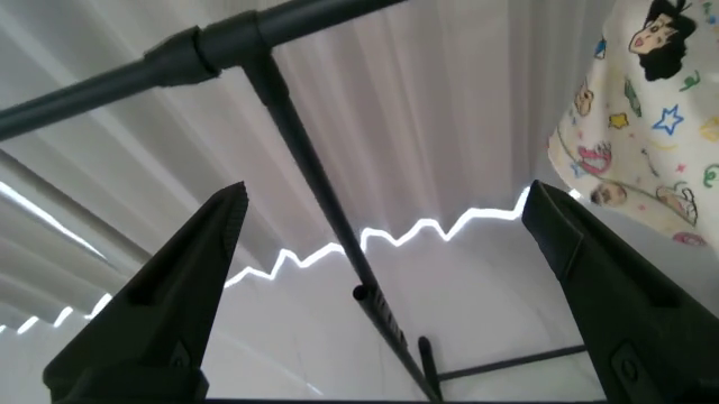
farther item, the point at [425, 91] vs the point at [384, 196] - the point at [384, 196]
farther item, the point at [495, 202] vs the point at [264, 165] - the point at [495, 202]
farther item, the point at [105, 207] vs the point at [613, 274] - the point at [105, 207]
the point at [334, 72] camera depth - 847 mm
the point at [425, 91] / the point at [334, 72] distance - 238 mm
